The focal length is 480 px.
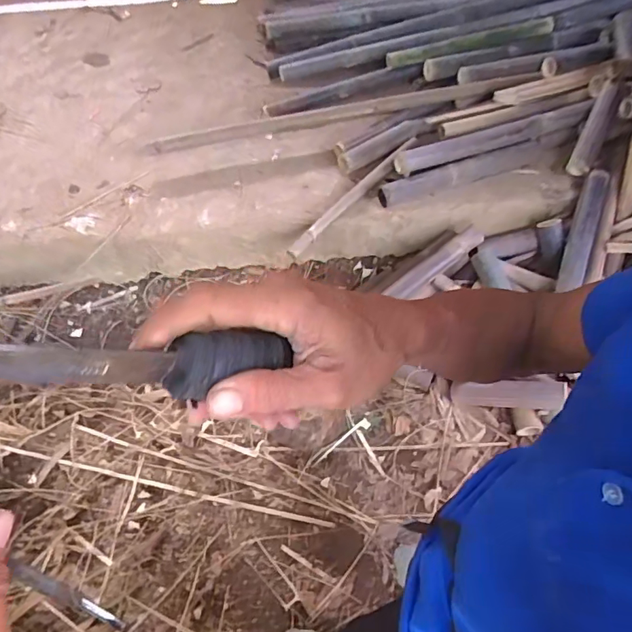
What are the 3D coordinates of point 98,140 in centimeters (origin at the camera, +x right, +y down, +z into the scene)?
(-84.1, -67.8, 186.3)

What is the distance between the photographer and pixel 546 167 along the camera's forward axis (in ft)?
5.543

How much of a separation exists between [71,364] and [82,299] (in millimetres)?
238

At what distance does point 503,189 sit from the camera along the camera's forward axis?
1656mm

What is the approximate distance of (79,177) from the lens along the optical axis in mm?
1773

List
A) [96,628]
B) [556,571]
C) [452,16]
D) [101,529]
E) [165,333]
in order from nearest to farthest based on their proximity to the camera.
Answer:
[165,333]
[556,571]
[96,628]
[101,529]
[452,16]

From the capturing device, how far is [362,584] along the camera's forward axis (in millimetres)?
1277

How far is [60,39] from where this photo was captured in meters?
2.189

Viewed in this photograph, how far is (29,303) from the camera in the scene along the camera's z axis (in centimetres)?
164.8

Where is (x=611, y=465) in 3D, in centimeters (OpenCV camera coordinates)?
(16.0, 8.1, 26.2)

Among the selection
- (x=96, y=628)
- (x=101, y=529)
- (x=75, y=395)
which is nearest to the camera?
(x=96, y=628)

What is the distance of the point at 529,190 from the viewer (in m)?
1.650

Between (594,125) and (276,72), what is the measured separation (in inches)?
47.43

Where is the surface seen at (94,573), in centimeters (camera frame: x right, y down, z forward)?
(-60.4, 70.4, 131.8)

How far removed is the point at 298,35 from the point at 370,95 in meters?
0.453

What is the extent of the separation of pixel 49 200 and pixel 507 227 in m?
1.592

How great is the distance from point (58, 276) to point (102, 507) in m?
0.854

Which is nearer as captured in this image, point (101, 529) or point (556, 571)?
point (556, 571)

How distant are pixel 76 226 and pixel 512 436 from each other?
154.7 centimetres

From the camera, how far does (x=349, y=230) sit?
64.59 inches

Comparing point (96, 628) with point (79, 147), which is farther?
point (79, 147)

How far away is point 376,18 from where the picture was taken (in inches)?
79.51

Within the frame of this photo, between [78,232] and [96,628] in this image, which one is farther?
[78,232]
